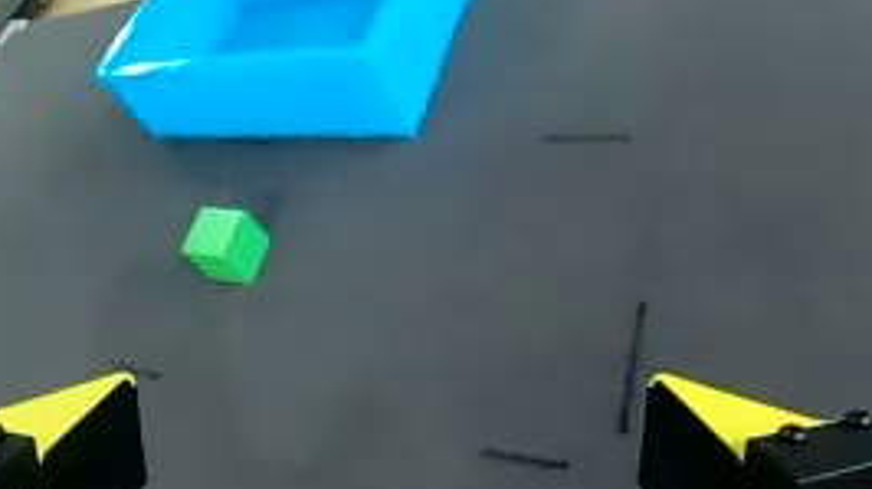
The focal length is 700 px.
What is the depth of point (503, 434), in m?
0.263
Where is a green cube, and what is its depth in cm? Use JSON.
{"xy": [227, 244], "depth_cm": 35.4}
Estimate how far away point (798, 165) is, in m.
0.287
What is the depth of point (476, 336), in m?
0.298
